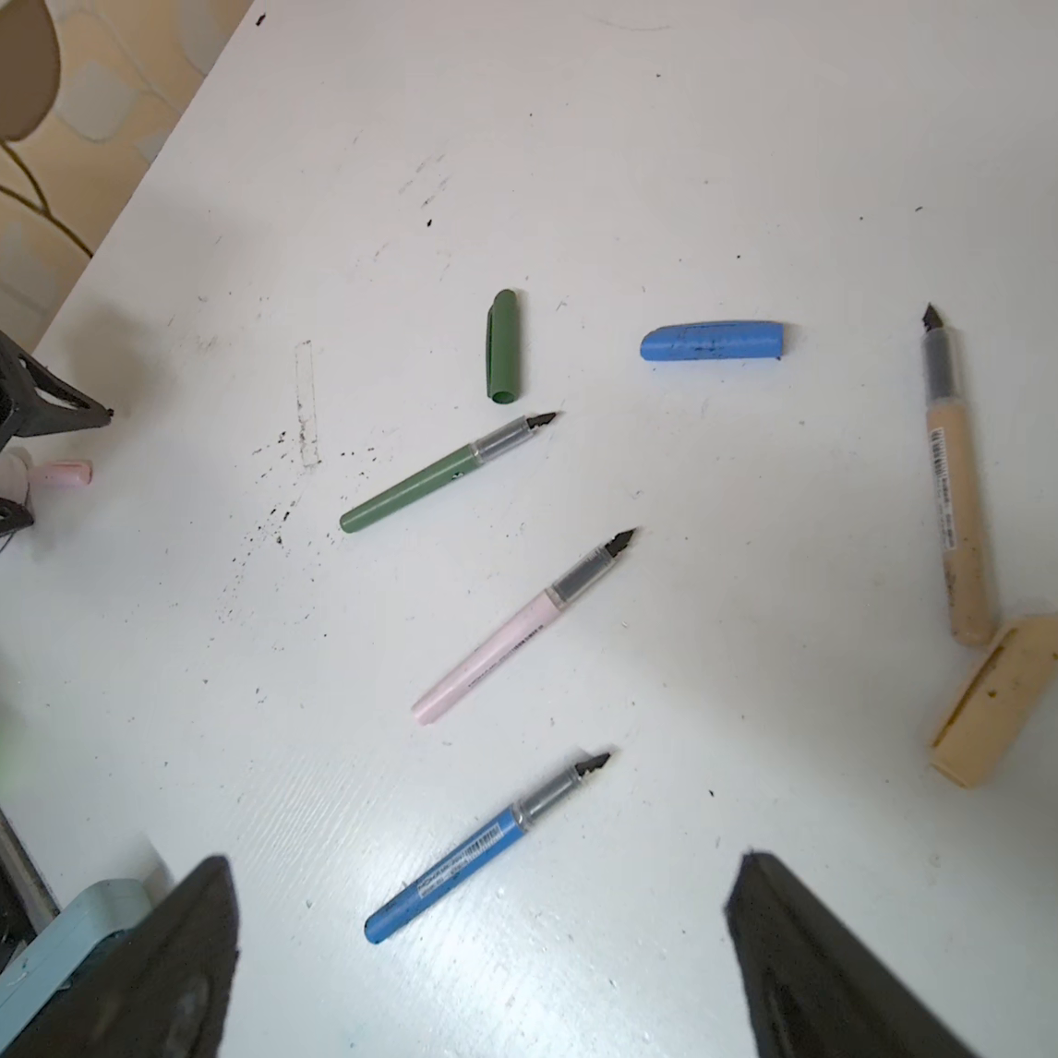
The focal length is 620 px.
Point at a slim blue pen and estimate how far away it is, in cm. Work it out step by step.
Location: (462, 864)
Endpoints: (365, 936), (605, 751)
Apparent size = sqrt((605 - 365)^2 + (936 - 751)^2) = 303 px
Actual size ≈ 12.2 cm
Distance = focal length * actual size / apparent size = 620 * 12.2 / 303 = 25.0 cm
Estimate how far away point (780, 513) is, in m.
0.245
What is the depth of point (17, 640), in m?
0.415
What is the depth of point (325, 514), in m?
0.339
